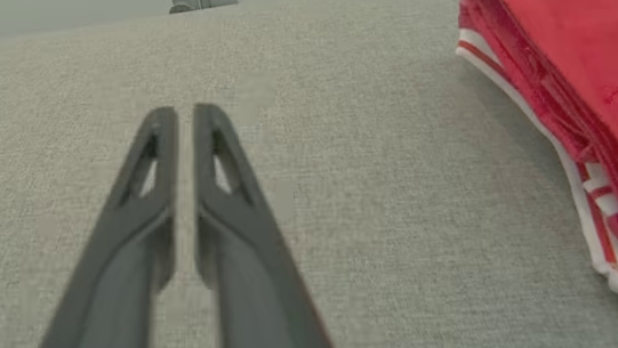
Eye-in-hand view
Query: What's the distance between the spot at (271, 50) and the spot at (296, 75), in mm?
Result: 37 mm
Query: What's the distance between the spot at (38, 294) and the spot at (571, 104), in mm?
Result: 226 mm
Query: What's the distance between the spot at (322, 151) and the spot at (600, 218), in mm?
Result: 112 mm
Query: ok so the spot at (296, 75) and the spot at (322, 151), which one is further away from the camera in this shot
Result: the spot at (296, 75)
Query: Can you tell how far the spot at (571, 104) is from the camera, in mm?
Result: 238 mm
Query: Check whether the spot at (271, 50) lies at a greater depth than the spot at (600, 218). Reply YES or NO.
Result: YES
